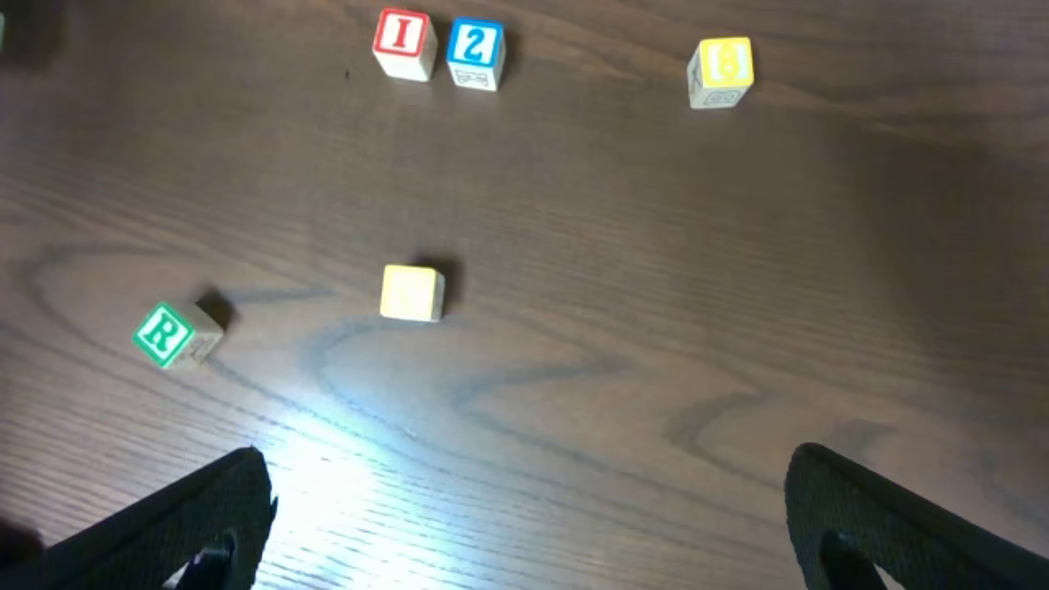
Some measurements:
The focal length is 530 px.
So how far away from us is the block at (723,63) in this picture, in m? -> Around 0.313 meters.
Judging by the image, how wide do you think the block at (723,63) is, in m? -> Around 0.038 meters.
